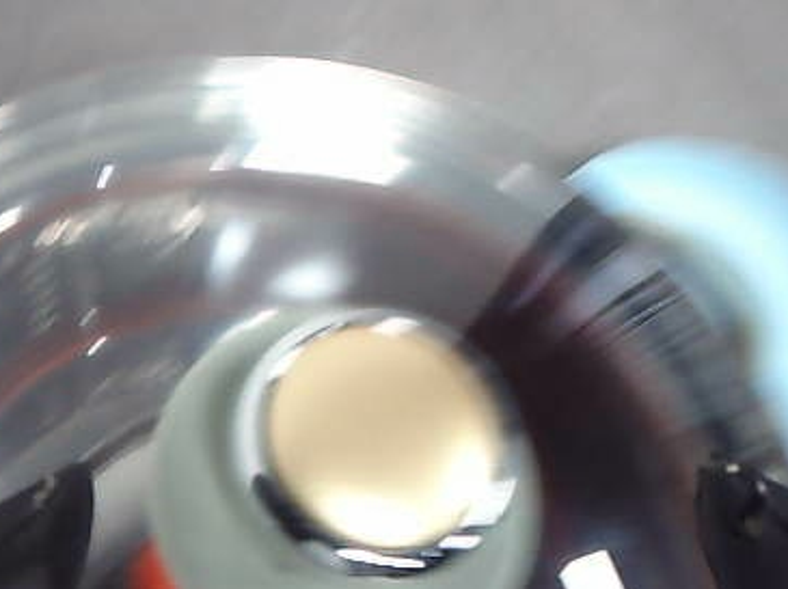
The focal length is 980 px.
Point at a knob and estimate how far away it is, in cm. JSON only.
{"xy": [350, 495], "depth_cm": 15.2}
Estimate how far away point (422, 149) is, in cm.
26.6
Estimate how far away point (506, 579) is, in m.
0.176
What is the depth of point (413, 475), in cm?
15.5
